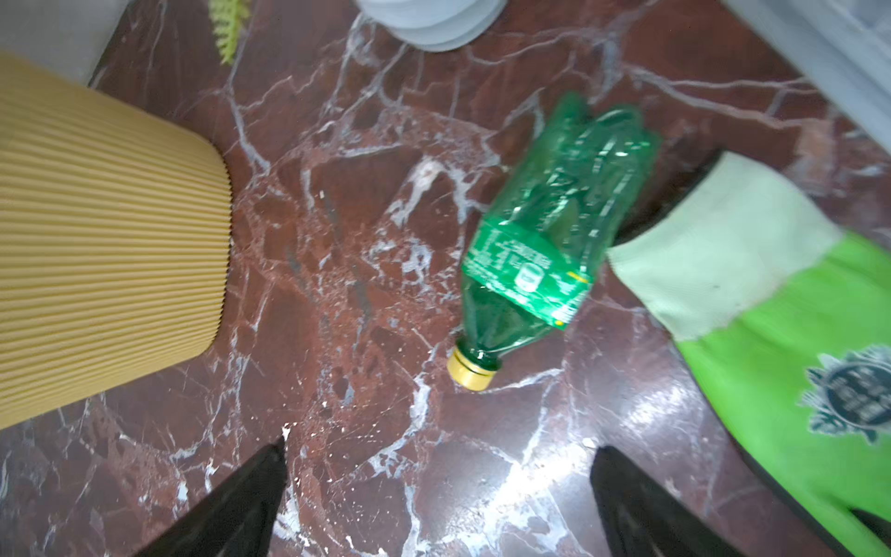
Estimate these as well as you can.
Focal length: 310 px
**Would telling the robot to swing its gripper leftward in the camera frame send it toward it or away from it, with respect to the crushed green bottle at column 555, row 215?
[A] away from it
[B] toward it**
A

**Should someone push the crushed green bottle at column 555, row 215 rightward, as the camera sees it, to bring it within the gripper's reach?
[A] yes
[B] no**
B

